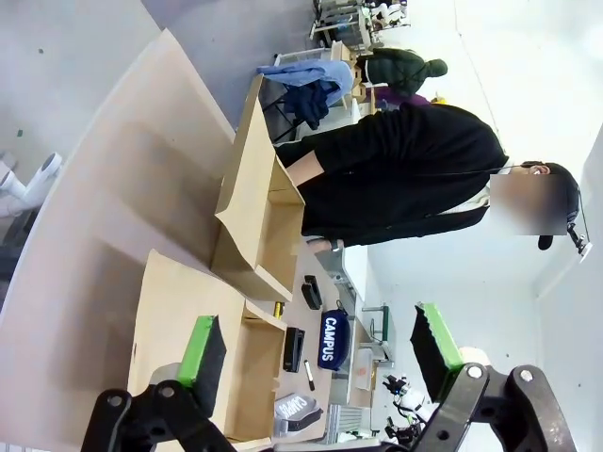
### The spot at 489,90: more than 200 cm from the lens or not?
yes

